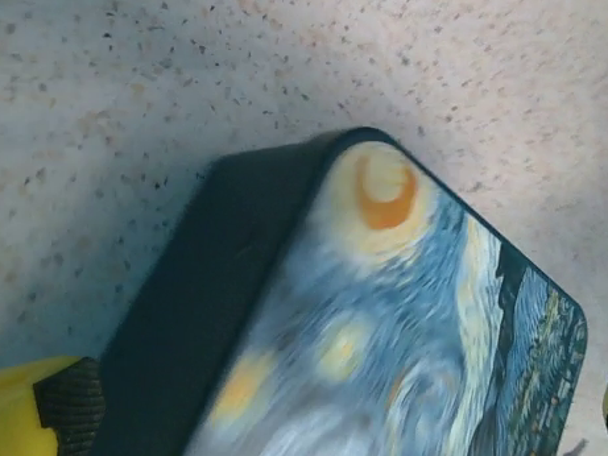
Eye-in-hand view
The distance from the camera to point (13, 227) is 0.148 m.
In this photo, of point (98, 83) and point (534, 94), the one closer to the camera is point (98, 83).
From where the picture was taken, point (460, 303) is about 0.140 m away.
